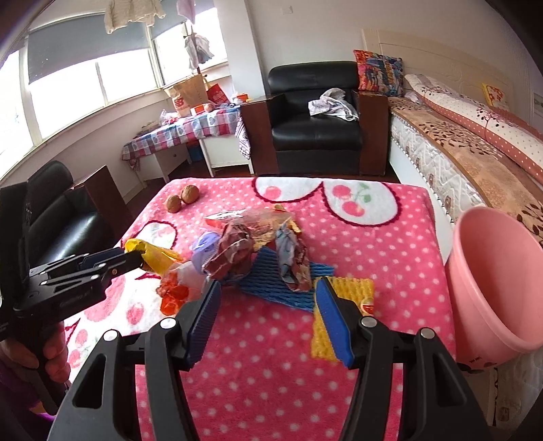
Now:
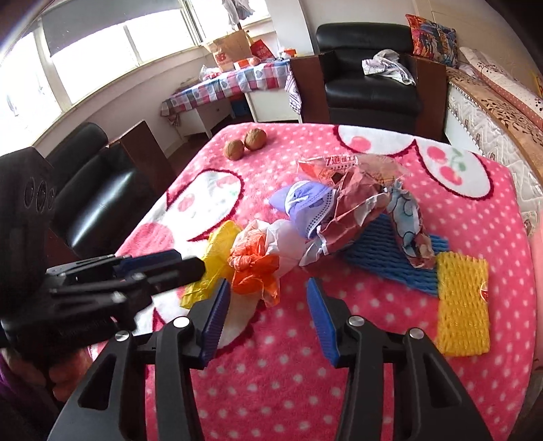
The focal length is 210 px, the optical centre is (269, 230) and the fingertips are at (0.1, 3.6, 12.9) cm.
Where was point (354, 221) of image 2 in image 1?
[226, 259]
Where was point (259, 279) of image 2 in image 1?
[176, 304]
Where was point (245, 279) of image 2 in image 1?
[168, 304]
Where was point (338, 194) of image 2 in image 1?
[219, 241]
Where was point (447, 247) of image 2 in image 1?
[332, 272]
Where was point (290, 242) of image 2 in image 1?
[193, 277]
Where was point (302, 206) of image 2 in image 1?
[197, 252]
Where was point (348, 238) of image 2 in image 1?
[224, 272]
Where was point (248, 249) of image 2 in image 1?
[168, 282]
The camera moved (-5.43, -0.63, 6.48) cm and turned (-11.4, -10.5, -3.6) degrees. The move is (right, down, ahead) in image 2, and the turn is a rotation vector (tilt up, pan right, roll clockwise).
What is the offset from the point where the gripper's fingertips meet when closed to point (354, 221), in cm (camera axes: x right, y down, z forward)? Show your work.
Same point in image 1: (226, 259)
Lens distortion: too large to triangulate
Depth by eye ≈ 11.6 cm
Right of the camera ≈ 5.0 cm
Down from the camera ≈ -0.6 cm
From the fingertips = (right, down, depth) - fingertips = (5.0, -0.6, 11.6) - (0.1, 3.6, 12.9) = (4.9, -4.2, -1.3) cm
If I closed now, would that point be between the fingertips? no
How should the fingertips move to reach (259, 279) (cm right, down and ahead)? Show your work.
Same point in image 1: (176, 304)
Lens distortion: too large to triangulate
Depth by eye ≈ 14.3 cm
Right of the camera = (x - centre x) * depth / focal length = (259 - 269) * 14.3 / 210 = -0.7 cm
Down from the camera = (y - centre y) * depth / focal length = (279 - 230) * 14.3 / 210 = 3.3 cm
From the fingertips = (right, down, depth) - fingertips = (-0.7, 3.3, 14.3) - (0.1, 3.6, 12.9) = (-0.8, -0.3, 1.4) cm
If I closed now, would that point be between the fingertips? maybe
